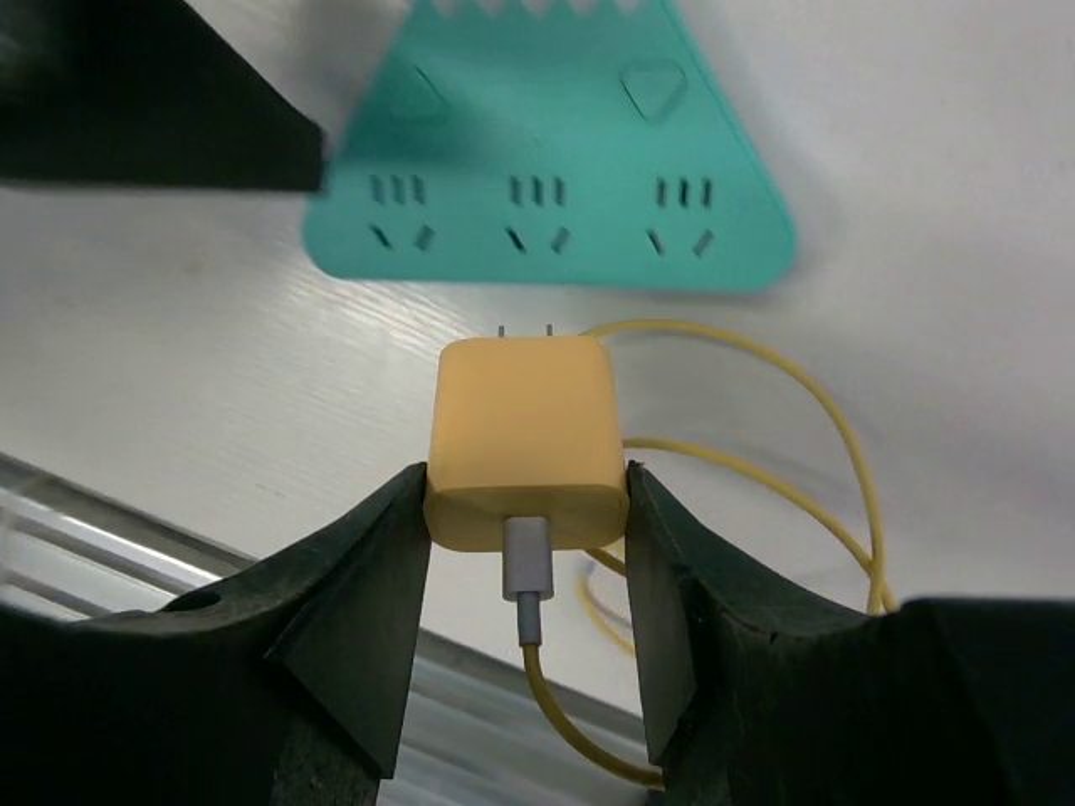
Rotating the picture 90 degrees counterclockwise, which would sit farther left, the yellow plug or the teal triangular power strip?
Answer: the teal triangular power strip
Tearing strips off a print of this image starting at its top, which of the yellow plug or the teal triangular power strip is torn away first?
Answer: the teal triangular power strip
